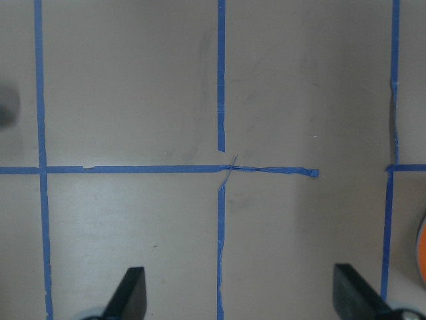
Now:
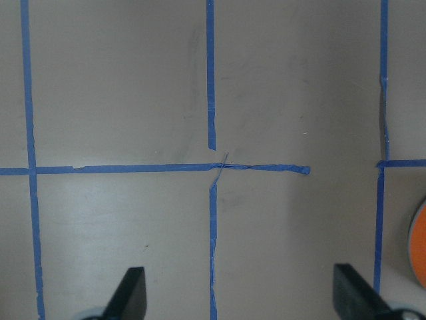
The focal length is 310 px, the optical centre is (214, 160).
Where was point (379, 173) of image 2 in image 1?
[388, 177]
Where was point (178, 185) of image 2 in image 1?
[186, 186]
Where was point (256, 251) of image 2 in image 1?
[264, 253]
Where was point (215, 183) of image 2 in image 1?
[223, 184]
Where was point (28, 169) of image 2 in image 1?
[38, 168]
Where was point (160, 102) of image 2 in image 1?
[171, 103]
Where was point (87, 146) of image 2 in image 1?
[97, 146]
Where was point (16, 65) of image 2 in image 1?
[29, 65]
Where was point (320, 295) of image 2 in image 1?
[327, 298]
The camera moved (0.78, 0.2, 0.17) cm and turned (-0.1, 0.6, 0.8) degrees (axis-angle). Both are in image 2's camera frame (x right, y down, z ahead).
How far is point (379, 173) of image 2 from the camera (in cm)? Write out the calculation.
In image 1: (388, 177)
Lens distortion: small
With the camera's turn undone = (388, 177) rotated by (0.1, -0.6, -0.8) degrees = (384, 174)
Parallax in x = 384 - 379 = 5 px, too small to triangulate
Depth ≈ 44.0 cm
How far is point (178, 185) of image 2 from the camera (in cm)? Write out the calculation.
In image 1: (186, 186)
Lens distortion: small
With the camera's turn undone = (186, 186) rotated by (0.1, -0.6, -0.8) degrees = (183, 186)
Parallax in x = 183 - 178 = 5 px, too small to triangulate
Depth ≈ 43.1 cm
